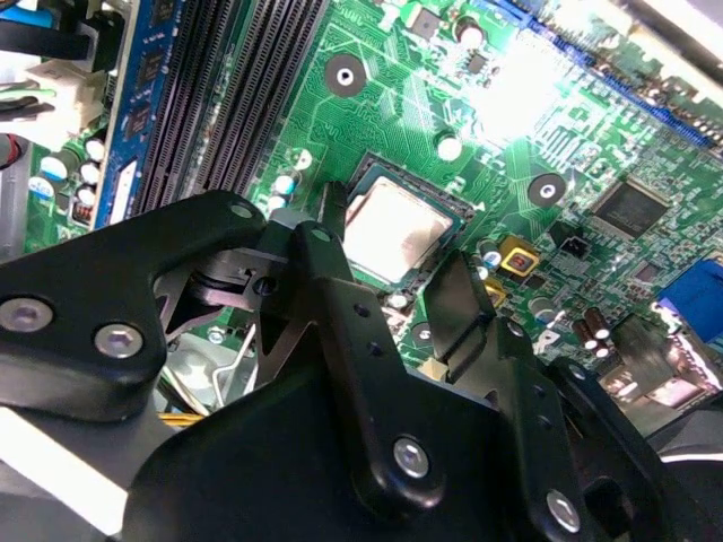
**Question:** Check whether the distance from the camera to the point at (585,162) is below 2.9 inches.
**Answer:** No.

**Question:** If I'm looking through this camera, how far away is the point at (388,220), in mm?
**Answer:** Somewhere near 151 millimeters.

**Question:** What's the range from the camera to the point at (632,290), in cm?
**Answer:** The camera is 17.1 centimeters from the point at (632,290).

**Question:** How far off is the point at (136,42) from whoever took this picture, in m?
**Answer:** Approximately 0.096 meters.

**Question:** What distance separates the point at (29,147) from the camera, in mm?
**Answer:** Maybe 153 millimeters.

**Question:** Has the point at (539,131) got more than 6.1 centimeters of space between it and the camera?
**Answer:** Yes.

